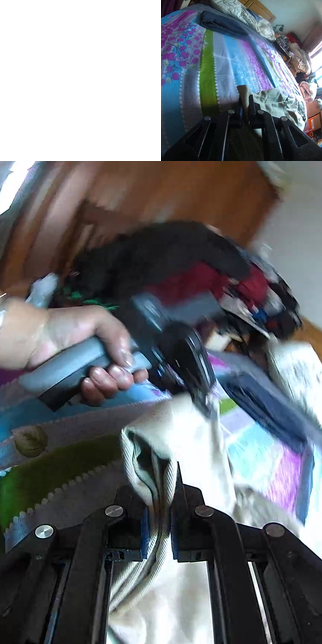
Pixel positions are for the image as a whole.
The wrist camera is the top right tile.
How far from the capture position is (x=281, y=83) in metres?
0.45

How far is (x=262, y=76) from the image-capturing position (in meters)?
0.35

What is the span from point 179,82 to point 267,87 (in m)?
0.32

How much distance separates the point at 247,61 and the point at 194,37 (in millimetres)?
246

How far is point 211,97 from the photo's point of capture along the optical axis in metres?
0.16

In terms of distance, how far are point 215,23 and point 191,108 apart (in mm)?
386

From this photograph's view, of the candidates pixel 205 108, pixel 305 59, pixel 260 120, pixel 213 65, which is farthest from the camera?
pixel 305 59

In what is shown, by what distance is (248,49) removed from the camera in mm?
417

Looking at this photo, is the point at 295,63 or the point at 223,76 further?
the point at 295,63

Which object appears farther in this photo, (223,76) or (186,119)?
(223,76)

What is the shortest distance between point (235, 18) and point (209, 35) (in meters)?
0.81

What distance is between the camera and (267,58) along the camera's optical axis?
0.53 m

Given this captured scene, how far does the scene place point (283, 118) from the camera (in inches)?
2.52

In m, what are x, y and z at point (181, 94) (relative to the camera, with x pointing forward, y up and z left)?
(0.111, -0.027, 0.117)

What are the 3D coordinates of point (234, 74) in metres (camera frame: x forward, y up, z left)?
(0.244, 0.018, 0.022)

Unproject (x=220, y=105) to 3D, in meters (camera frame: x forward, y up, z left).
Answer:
(0.159, -0.055, 0.046)

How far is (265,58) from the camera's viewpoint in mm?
509

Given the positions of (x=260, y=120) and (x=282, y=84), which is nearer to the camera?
(x=260, y=120)

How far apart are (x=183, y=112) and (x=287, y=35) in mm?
2520

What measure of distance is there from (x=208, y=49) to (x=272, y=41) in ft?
4.72

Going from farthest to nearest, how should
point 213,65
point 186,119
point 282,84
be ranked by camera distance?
point 282,84, point 213,65, point 186,119

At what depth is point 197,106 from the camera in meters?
0.12

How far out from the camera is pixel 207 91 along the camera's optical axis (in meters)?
0.16
